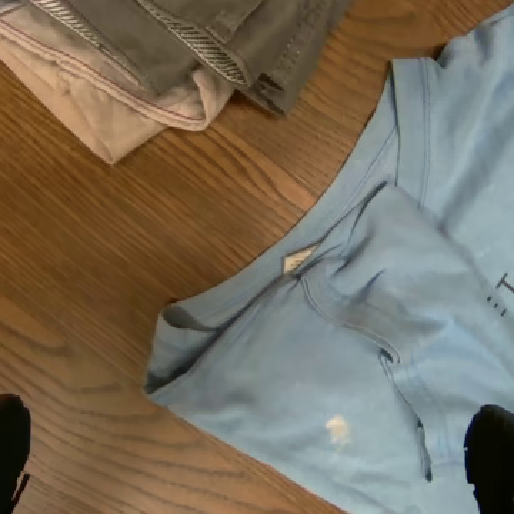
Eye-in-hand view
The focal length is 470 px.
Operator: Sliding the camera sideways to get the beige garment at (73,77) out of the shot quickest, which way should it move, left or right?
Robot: Right
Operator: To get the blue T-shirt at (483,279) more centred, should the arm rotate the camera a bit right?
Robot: Yes
